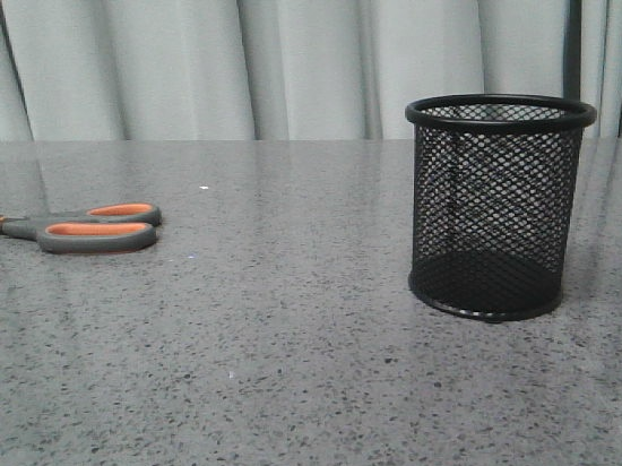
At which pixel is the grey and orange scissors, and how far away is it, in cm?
(102, 229), 37.1 cm
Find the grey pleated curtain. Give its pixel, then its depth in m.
(70, 69), 0.637 m
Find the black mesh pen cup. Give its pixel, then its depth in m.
(494, 199), 0.249 m
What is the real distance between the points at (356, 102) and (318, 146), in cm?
7.0
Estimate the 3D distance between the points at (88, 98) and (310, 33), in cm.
27.0
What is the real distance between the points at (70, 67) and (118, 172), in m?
0.126
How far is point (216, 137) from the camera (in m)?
0.670
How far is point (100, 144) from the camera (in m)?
0.671
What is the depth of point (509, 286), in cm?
26.3
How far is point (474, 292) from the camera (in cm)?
26.7
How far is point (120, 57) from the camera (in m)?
0.679
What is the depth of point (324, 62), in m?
0.637
